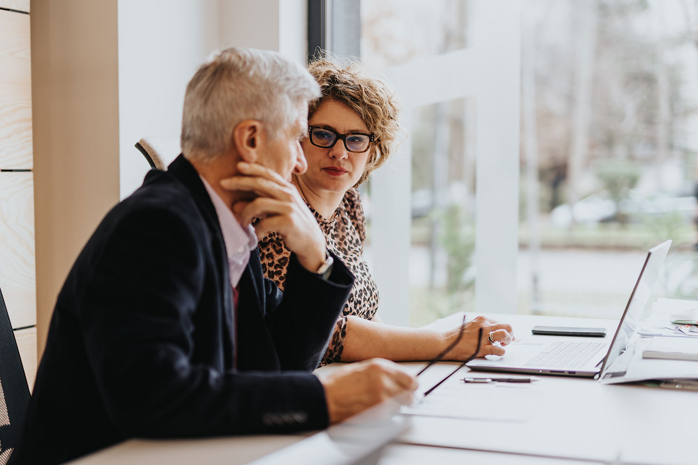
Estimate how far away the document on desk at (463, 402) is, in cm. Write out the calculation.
Endpoints: (405, 407), (536, 409)
Real size ≈ 22.6 cm
Size in the image = √((536 - 405)² + (409 - 407)²) = 131 px
Focal length ≈ 620 px
Distance = focal length × real size / size in the image = 620 × 22.6 / 131 = 107.0 cm
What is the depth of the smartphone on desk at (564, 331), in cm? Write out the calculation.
Endpoints: (532, 330), (606, 332)
Real size ≈ 19.7 cm
Size in the image = √((606 - 532)² + (332 - 330)²) = 74 px
Distance = focal length × real size / size in the image = 620 × 19.7 / 74 = 165.1 cm
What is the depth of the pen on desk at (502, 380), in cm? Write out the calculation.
Endpoints: (463, 379), (532, 380)
Real size ≈ 13.7 cm
Size in the image = √((532 - 463)² + (380 - 379)²) = 69 px
Distance = focal length × real size / size in the image = 620 × 13.7 / 69 = 123.1 cm
